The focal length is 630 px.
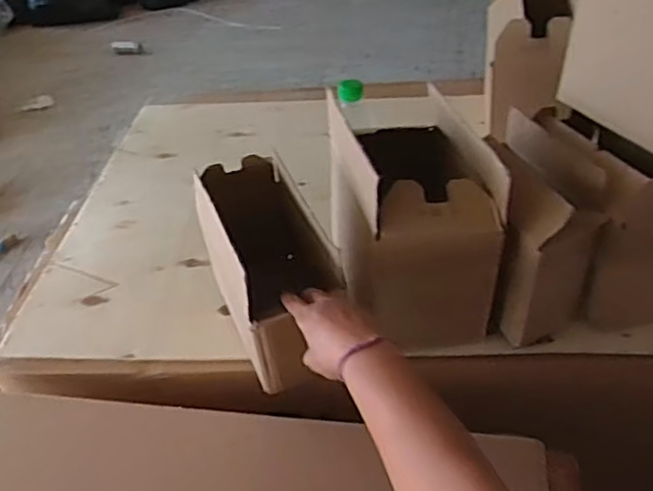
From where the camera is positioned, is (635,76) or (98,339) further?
(98,339)

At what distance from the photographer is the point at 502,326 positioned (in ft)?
2.352

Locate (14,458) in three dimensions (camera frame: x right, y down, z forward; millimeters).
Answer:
(-337, 229, 684)

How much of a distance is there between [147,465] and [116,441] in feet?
0.148

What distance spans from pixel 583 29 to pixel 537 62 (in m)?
0.203

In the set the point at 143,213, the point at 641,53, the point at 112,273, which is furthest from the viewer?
the point at 143,213

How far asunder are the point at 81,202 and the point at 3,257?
1.406 metres

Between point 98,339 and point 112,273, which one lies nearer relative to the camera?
point 98,339

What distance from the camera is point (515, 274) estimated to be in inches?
26.66

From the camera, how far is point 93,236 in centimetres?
96.0

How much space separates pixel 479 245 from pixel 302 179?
43.6 centimetres

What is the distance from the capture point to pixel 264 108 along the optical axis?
1.227 meters

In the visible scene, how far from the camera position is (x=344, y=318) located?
0.543 m

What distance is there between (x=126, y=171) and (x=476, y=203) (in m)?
0.668

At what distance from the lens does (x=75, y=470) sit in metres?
0.691

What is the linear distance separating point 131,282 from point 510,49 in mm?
646

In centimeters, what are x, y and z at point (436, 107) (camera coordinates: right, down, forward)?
(13.2, -16.5, 76.1)

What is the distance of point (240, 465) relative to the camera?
68.3 centimetres

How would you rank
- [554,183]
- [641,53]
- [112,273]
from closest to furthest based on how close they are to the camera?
[641,53] → [554,183] → [112,273]

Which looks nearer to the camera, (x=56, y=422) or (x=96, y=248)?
(x=56, y=422)

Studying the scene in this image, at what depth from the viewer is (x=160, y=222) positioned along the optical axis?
0.968 metres

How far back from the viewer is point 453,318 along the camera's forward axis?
691 millimetres

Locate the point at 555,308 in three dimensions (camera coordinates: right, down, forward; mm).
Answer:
(254, 70, 704)
